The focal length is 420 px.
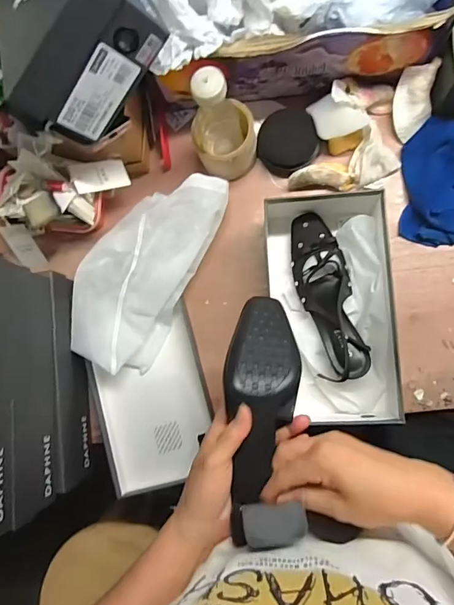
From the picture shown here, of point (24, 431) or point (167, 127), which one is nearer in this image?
point (24, 431)

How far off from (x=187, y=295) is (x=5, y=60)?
36.7 centimetres

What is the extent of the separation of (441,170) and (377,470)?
1.477 feet

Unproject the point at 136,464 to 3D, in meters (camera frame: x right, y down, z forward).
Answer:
(-0.134, 0.240, 0.627)

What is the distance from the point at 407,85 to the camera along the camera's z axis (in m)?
0.595

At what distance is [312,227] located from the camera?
59.4 centimetres

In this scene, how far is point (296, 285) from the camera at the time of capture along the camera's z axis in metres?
0.607

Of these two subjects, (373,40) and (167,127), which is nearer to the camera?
(373,40)

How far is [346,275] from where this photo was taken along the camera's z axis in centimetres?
56.9

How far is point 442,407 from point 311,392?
7.05 inches

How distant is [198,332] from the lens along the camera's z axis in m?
0.640

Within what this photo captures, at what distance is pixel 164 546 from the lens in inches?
14.60

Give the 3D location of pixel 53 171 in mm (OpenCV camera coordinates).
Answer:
(-238, -179, 579)

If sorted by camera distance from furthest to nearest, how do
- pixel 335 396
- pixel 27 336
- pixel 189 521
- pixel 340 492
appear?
pixel 335 396 → pixel 27 336 → pixel 189 521 → pixel 340 492

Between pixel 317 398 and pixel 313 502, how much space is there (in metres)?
0.264

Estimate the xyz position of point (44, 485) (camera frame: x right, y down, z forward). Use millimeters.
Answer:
(-226, 227, 524)

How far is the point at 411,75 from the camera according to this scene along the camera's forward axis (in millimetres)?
589

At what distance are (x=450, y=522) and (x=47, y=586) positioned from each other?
69.5 centimetres

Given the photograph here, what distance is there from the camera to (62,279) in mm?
613

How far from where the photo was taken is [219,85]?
48.6cm

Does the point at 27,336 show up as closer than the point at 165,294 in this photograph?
Yes

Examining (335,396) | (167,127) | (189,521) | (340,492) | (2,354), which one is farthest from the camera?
(167,127)

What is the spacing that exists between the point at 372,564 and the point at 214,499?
13.6 cm
